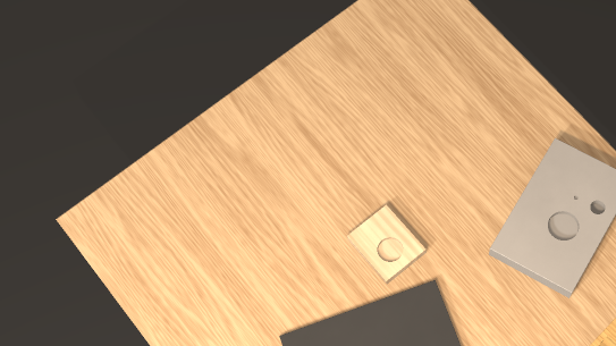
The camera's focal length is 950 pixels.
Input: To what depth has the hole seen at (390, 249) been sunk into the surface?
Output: 0.6 cm
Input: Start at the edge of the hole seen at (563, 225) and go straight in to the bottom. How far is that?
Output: 0.8 cm
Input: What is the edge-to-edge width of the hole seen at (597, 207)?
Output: 1.6 cm
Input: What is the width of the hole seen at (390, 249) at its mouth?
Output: 2.8 cm
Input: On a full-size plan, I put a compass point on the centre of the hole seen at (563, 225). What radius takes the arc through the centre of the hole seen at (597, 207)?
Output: 4.2 cm
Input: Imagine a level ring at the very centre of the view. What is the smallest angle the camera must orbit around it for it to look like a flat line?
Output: 66 degrees
